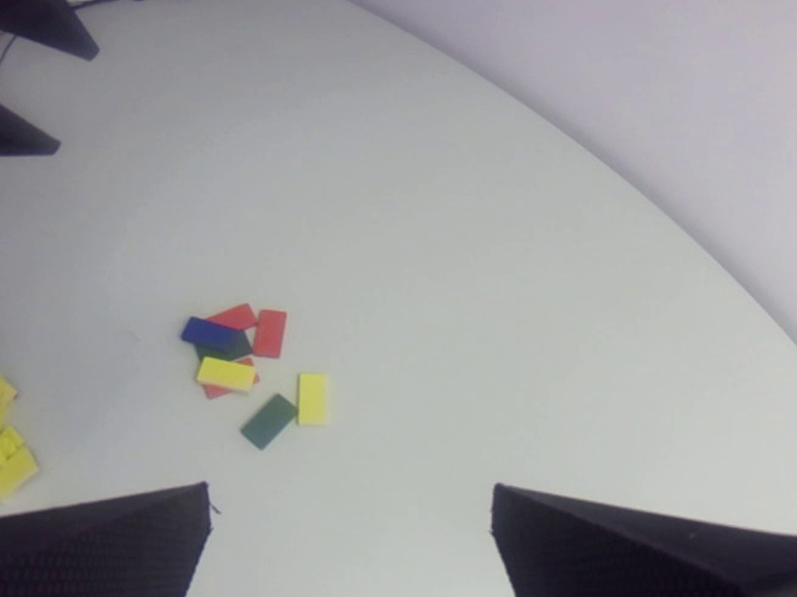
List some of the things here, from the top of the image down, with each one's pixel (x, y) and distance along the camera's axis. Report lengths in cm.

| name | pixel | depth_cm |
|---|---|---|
| blue block | [198, 331] | 43.2 |
| red block | [268, 342] | 44.0 |
| yellow block | [212, 371] | 41.4 |
| yellow block | [313, 388] | 42.1 |
| dark green block | [279, 411] | 41.0 |

